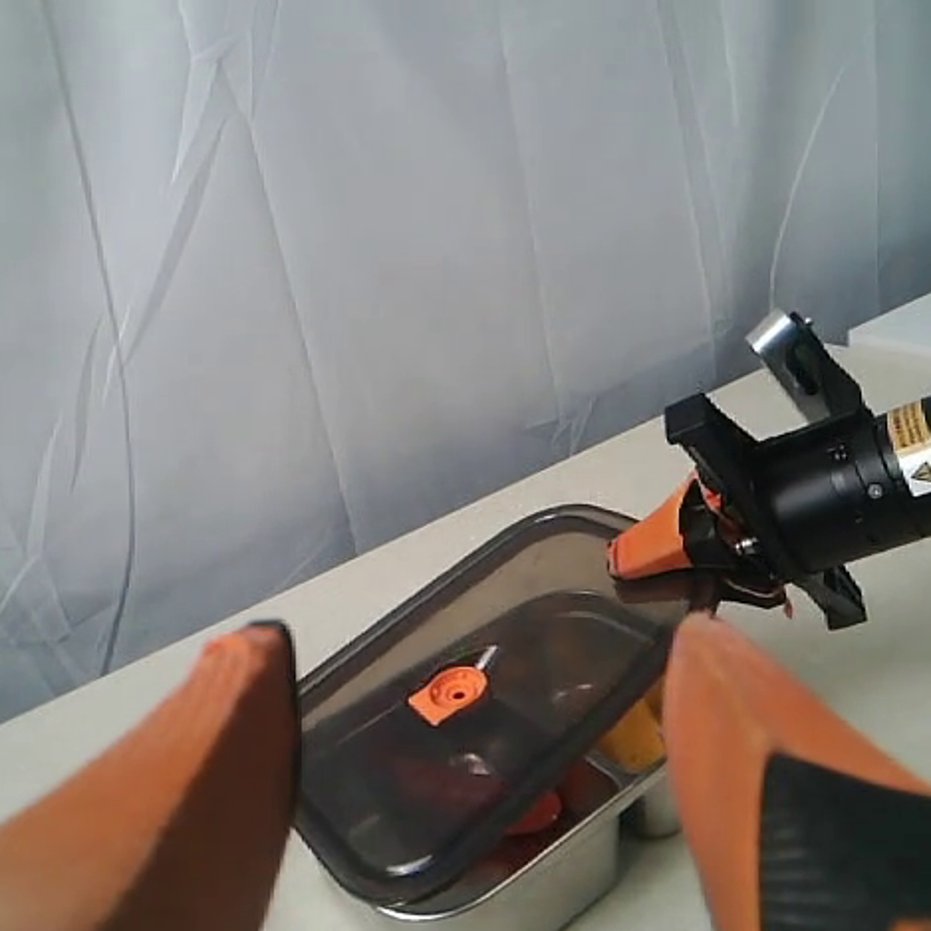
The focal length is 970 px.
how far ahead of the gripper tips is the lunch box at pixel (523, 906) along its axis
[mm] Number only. 214
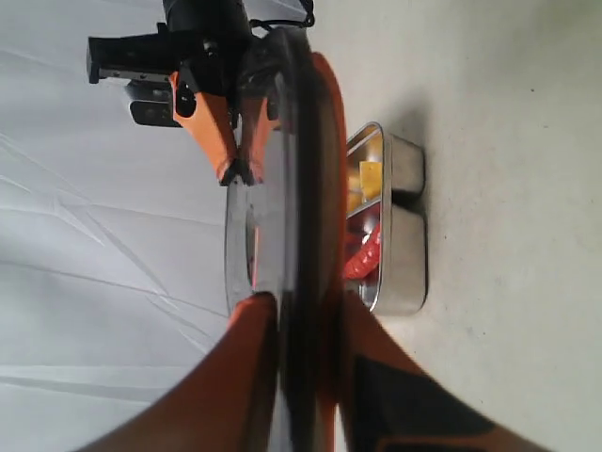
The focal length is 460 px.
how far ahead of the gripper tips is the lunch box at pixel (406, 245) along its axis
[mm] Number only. 311
